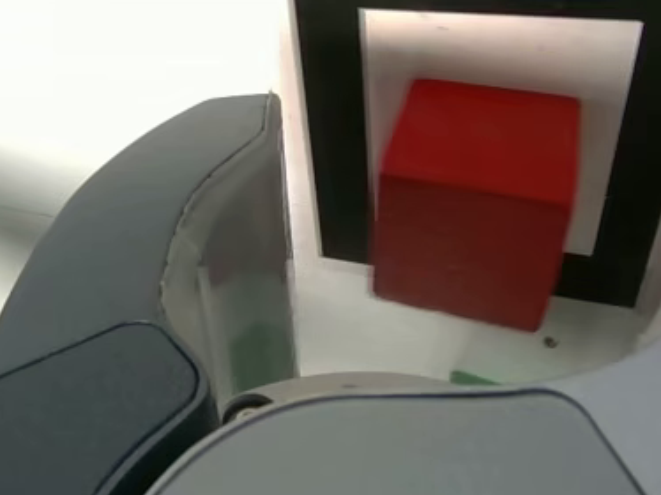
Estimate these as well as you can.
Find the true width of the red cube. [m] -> around 0.039 m
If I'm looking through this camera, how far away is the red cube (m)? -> around 0.144 m
